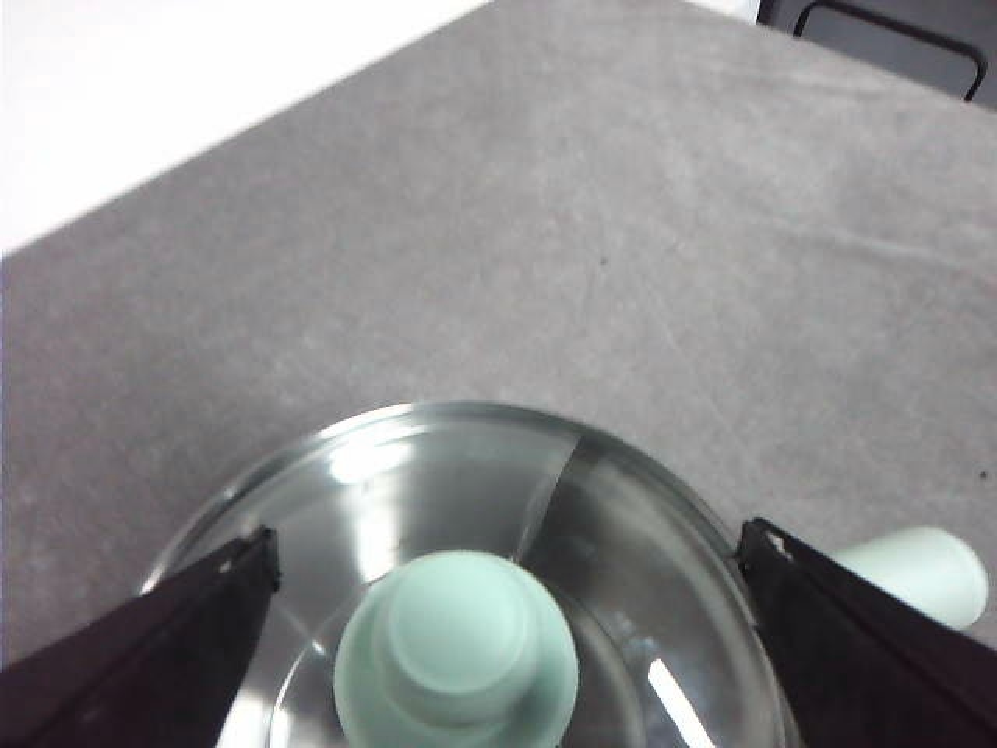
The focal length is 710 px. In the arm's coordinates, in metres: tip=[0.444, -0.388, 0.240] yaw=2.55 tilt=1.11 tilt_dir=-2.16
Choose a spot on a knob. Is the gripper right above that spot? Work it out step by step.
Knob: pixel (455, 656)
Where the gripper would land: (516, 597)
Error right in the image ≈ -0.012 m
Error up in the image ≈ -0.011 m
Image right, in the arm's axes = (cos(yaw), sin(yaw)) = (cos(2.55), sin(2.55)) = (-0.830, 0.558)
Image up, in the arm's axes = (-sin(yaw), cos(yaw)) = (-0.558, -0.830)
Move = error right · image right + error up · image up = -0.012 · (-0.830, 0.558) + (-0.011) · (-0.558, -0.830) = (0.016, 0.002) m
Target = tip + move = (0.444, -0.388) + (0.016, 0.002) = (0.460, -0.386) m
Length of the move = √(0.016² + 0.002²) = 0.016 m
Lined up (within 0.02 m)? 0.016 < 0.02, so yes
